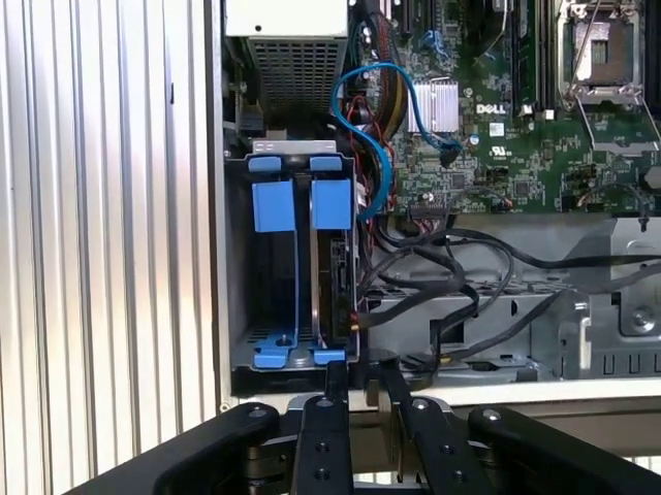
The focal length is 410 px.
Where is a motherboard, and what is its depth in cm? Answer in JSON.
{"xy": [552, 126], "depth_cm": 36.6}
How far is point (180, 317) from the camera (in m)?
0.366
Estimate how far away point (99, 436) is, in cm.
36.2
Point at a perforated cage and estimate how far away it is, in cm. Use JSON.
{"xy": [300, 69], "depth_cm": 24.4}
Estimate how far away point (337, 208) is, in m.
0.219
